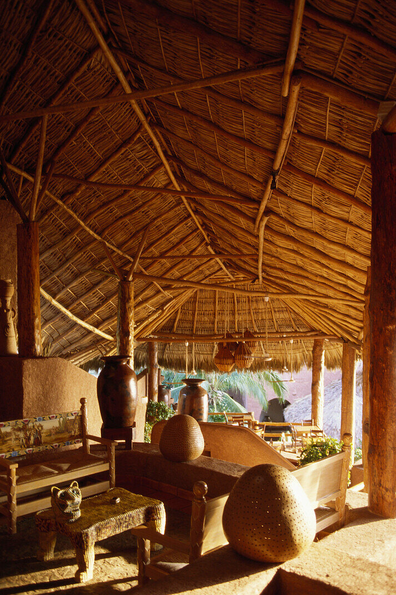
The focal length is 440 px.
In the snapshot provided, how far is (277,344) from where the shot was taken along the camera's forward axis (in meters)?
11.8

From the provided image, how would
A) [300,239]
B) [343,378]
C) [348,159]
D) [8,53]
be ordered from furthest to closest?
[343,378] → [300,239] → [8,53] → [348,159]

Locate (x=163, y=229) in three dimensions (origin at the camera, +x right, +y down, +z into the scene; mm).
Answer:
(-603, -1173, 7699)

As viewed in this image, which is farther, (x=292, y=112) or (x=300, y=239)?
(x=300, y=239)

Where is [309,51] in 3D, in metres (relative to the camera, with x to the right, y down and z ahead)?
(0.68, -1.50, 2.72)

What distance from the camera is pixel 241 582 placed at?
169cm

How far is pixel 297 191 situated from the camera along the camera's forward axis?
444 centimetres

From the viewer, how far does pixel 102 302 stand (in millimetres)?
8433

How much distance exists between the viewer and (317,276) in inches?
253

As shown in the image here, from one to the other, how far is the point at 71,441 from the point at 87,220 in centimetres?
353

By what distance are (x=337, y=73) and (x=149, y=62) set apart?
6.73 feet

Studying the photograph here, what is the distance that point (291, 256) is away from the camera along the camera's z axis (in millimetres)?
6458

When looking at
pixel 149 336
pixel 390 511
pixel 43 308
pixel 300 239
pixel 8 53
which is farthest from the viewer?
pixel 149 336

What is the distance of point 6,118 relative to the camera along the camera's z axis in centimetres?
372

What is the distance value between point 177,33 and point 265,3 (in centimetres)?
108

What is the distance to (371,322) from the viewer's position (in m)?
2.86

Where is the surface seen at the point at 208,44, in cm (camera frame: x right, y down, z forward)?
(7, -180, 317)

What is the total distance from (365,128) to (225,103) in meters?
1.21

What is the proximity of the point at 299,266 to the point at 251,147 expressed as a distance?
293cm

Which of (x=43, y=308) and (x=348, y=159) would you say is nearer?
(x=348, y=159)

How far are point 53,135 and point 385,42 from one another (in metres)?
4.03

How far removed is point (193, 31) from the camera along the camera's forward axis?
10.1ft

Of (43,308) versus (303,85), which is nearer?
(303,85)
